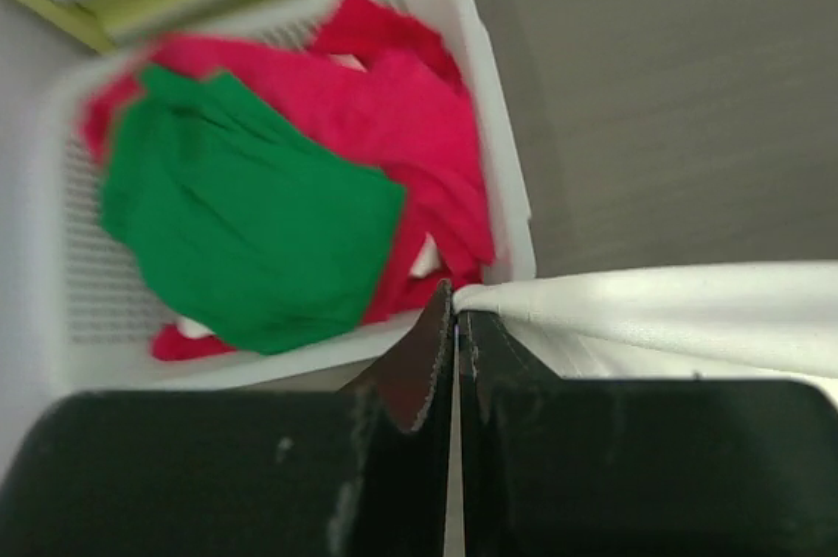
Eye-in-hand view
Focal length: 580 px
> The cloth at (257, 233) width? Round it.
22 centimeters
